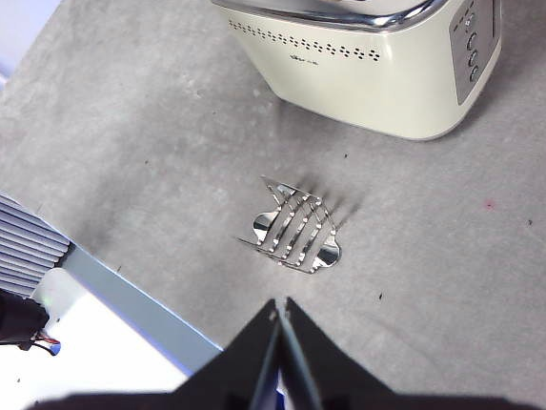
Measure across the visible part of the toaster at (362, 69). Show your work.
True size ≈ 23.7 cm
Endpoints: (258, 69), (492, 69)
Apparent size = 492 - 258 = 234 px
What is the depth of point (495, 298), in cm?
37.6
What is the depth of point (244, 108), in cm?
57.9
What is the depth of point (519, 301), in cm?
36.8
